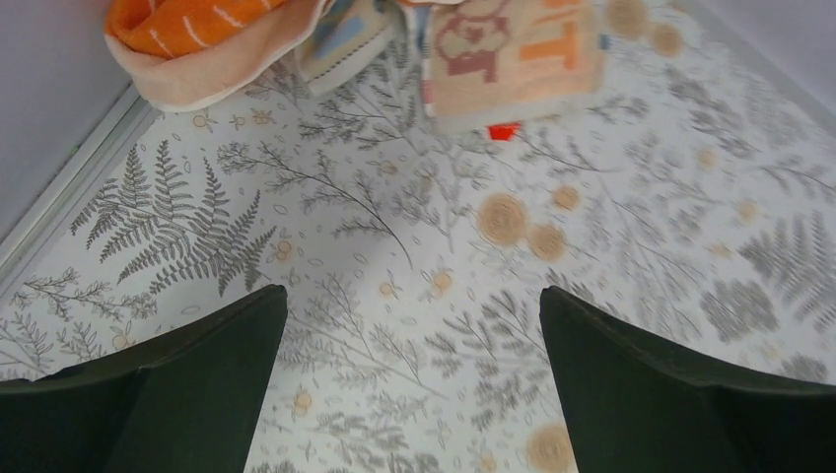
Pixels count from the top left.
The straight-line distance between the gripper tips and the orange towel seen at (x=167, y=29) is twenty-four centimetres.
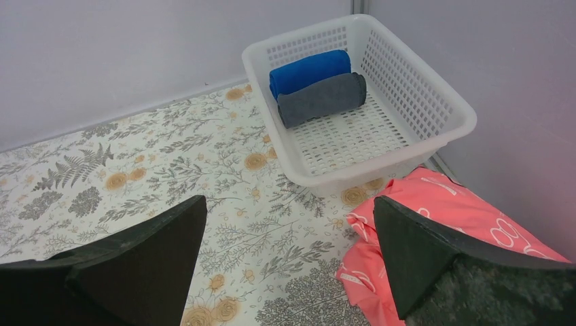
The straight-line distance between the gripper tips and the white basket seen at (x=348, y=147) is thirty-eight centimetres.
